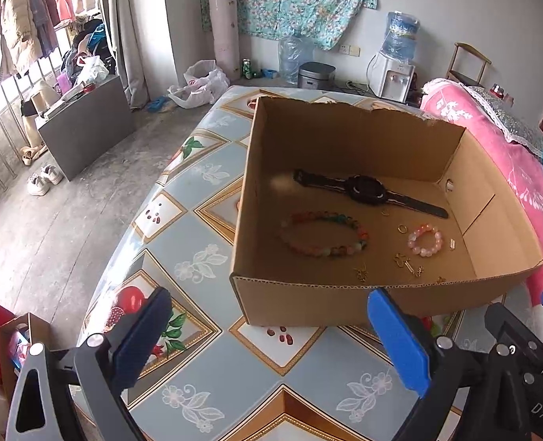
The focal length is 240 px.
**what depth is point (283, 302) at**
15.0 centimeters.

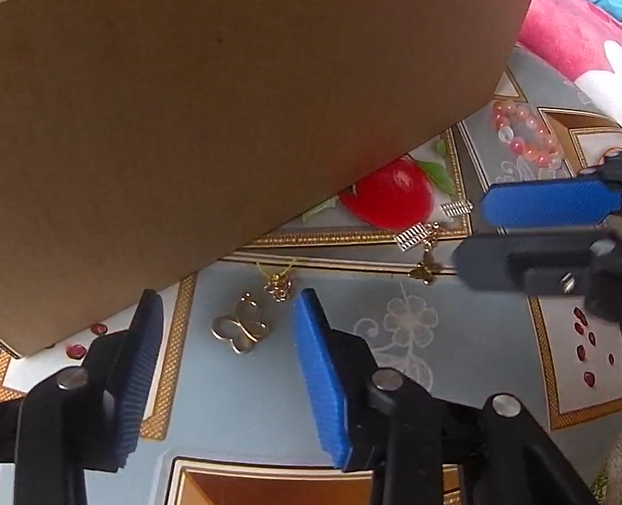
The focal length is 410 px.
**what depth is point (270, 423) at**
12.3 centimeters.

